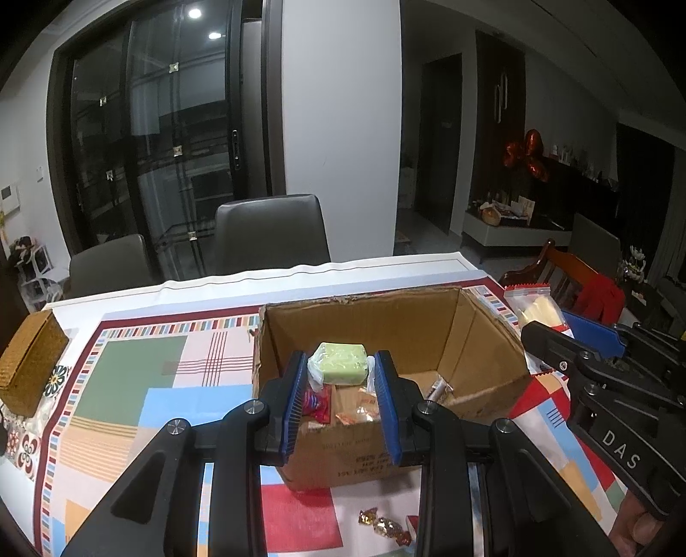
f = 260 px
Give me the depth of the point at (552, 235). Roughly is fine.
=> 82 inches
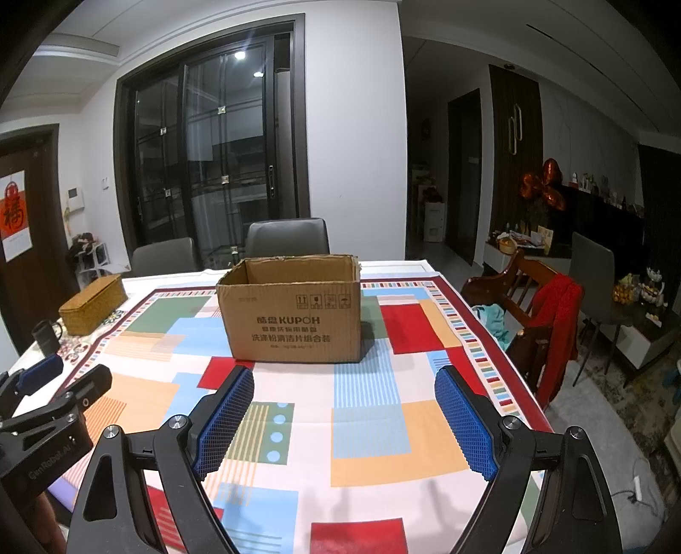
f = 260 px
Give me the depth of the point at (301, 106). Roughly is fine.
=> 48 inches
